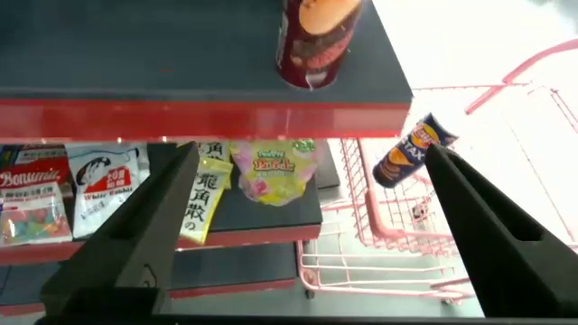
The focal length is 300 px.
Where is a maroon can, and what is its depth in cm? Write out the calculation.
Location: (315, 41)
Edge pixels: (279, 37), (348, 46)
Size in pixels = √((348 - 279)² + (46 - 37)²) = 70 px
Physical size ≈ 6.1 cm
Depth = focal length × physical size / size in pixels = 300 × 6.1 / 70 = 26.1 cm
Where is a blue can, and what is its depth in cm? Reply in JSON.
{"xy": [415, 148], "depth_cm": 53.7}
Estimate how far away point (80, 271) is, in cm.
6.6
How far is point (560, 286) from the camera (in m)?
0.07
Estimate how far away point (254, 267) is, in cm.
98.6
